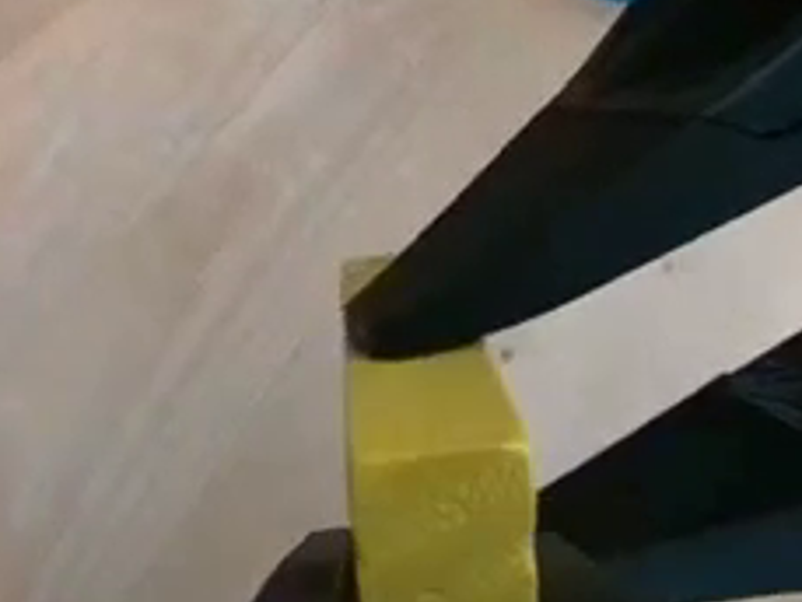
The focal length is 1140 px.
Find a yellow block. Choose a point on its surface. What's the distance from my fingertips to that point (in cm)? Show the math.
Where the fingertips would meet: pixel (422, 575), depth ≈ 10.9 cm
Yellow block: pixel (439, 446), depth ≈ 8.7 cm
Forward = object depth - fingertip depth = 8.7 - 10.9 = -2.2 cm
Right of the fingertips ≈ -0.1 cm
Down from the fingertips ≈ -1.4 cm
Straight-line distance = sqrt(forward^2 + right^2 + down^2) = sqrt((-2.2)^2 + (-0.1)^2 + (-1.4)^2) = 2.6 cm
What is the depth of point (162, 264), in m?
0.258
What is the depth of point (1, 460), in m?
0.221
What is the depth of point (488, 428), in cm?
8.9
